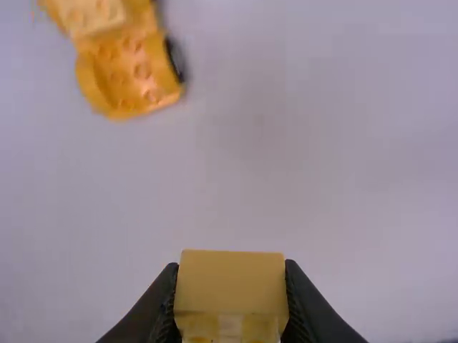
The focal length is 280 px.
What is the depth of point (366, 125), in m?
0.20
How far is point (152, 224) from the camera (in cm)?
23.0
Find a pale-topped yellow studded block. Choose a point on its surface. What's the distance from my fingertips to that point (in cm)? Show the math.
Where the fingertips would meet: at (231, 277), depth ≈ 9.5 cm
Pale-topped yellow studded block: at (231, 299), depth ≈ 7.7 cm
Forward = object depth − fingertip depth = 7.7 − 9.5 = -1.8 cm
Right of the fingertips ≈ 0.0 cm
Down from the fingertips ≈ -0.1 cm
Total distance = √(forward² + right² + down²) = √((-1.8)² + 0.0² + (-0.1)²) = 1.8 cm
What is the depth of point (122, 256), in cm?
24.2
